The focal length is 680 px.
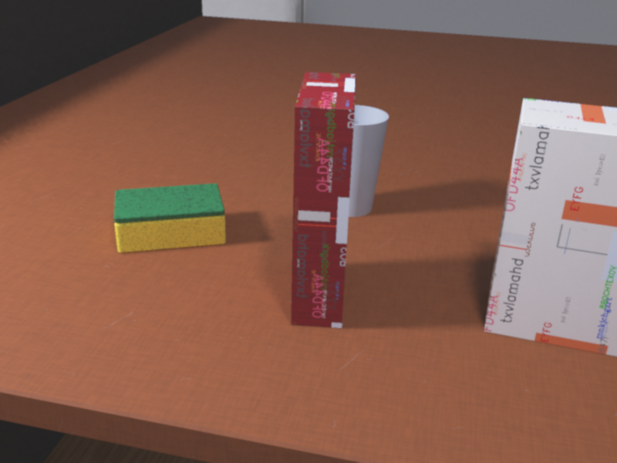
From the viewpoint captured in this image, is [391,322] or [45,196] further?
[45,196]

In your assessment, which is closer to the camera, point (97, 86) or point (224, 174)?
point (224, 174)

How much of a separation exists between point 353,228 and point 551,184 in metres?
0.255

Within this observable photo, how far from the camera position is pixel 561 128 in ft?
1.481

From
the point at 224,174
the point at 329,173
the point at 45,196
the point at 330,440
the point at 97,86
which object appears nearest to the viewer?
the point at 330,440

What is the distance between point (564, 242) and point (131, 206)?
38.2 cm

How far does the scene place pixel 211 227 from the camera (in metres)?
0.639

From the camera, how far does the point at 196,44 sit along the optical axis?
142.9 cm

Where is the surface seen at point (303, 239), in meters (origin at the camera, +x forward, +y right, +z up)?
(0.500, -0.004, -0.006)

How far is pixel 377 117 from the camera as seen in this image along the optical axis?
70.5cm

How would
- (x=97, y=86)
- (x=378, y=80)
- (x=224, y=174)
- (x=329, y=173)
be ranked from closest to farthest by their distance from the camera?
1. (x=329, y=173)
2. (x=224, y=174)
3. (x=97, y=86)
4. (x=378, y=80)

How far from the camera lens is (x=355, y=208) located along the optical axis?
709 millimetres

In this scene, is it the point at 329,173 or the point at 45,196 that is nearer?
the point at 329,173

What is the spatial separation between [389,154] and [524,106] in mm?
389

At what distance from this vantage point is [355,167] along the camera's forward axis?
2.237ft

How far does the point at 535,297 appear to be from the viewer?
1.672 feet

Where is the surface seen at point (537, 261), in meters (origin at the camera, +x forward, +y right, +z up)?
(0.497, 0.168, -0.022)

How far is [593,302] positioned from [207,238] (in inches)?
13.43

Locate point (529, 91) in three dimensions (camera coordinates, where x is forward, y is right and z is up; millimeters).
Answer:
(1170, 382, 242)

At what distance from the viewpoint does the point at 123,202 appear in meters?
0.643

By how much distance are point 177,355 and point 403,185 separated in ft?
1.268

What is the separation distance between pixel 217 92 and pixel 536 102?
70.2cm

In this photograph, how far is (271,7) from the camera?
91.07 inches
